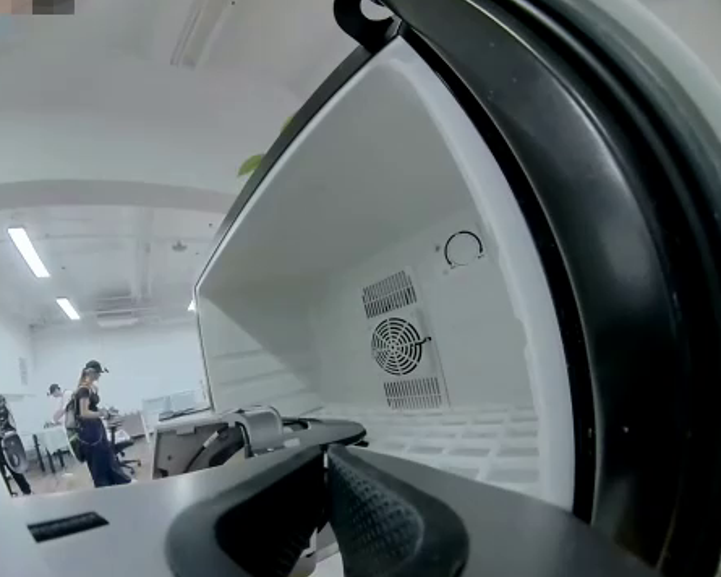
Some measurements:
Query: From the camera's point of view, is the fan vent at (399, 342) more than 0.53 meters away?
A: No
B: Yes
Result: A
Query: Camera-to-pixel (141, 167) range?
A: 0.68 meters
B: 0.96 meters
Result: B
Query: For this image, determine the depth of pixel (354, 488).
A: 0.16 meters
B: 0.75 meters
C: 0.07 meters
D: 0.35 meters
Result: C
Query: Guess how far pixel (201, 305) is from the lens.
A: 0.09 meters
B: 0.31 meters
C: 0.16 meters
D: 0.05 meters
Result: B
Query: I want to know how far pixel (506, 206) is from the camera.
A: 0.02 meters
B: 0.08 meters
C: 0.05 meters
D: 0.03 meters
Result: B
